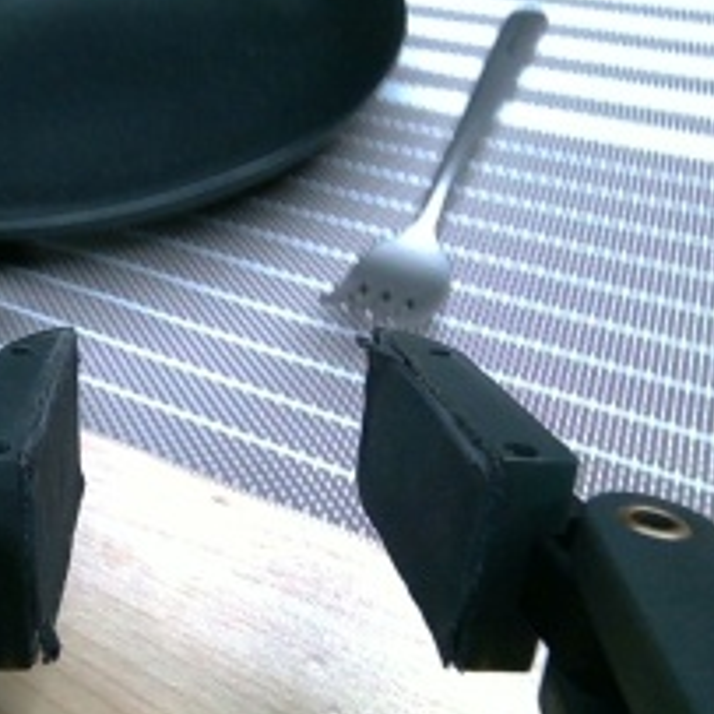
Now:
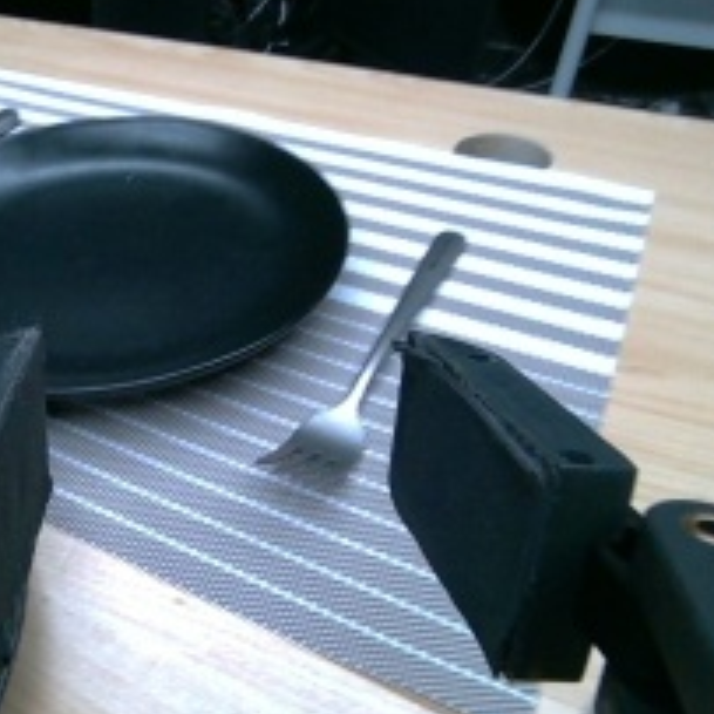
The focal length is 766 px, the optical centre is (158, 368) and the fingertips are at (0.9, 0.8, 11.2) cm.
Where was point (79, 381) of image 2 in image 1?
[53, 209]
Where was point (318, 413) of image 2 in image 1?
[381, 240]
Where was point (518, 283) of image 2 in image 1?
[625, 66]
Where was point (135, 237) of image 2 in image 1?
[117, 38]
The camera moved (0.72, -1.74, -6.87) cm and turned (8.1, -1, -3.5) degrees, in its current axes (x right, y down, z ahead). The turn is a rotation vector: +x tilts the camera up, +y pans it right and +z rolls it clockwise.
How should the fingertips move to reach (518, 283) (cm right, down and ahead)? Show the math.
In image 1: (625, 66)
Lens distortion: small
Without the rotation = (625, 66) rotated by (-8.1, 1, 3.5) degrees = (637, 211)
Disparity in x = 637 - 518 = 119 px
Pixels from centre = 637 - 158 = 479 px
Depth = (focal length * move right - pixels from centre * move ahead) / disparity = (766 * 0.72 - 479 * (-6.87)) / 119 = (551.52 - (-3290.73)) / 119 = 3842.25 / 119 = 32.3 cm
Right of the camera = (x - centre x) * depth / focal length = (518 - 158) * 32.3 / 766 = 15.2 cm
Down from the camera = (y - centre y) * depth / focal length = (283 - 368) * 32.3 / 766 = -3.6 cm
Offset = (right, down, depth) - fingertips = (15.2, -3.6, 32.3) - (0.9, 0.8, 11.2) = (14.3, -4.4, 21.1) cm
Would closing now pinch that exact spot? no
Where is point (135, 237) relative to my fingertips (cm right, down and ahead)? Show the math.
In image 1: (117, 38)
Lens distortion: small
Without the rotation = (117, 38) rotated by (-8.1, 1, 3.5) degrees = (148, 159)
Disparity in y = 159 - 237 = -78 px
Pixels from centre = 159 - 368 = -209 px
Depth = (focal length * move down - pixels from centre * move ahead) / disparity = (766 * (-1.74) - (-209) * (-6.87)) / (-78) = (-1332.84 - 1435.83) / (-78) = -2768.67 / (-78) = 35.5 cm
Right of the camera = (x - centre x) * depth / focal length = (135 - 158) * 35.5 / 766 = -1.1 cm
Down from the camera = (y - centre y) * depth / focal length = (237 - 368) * 35.5 / 766 = -6.1 cm
Offset = (right, down, depth) - fingertips = (-1.1, -6.1, 35.5) - (0.9, 0.8, 11.2) = (-2.0, -6.9, 24.3) cm
Would closing now pinch that exact spot? no
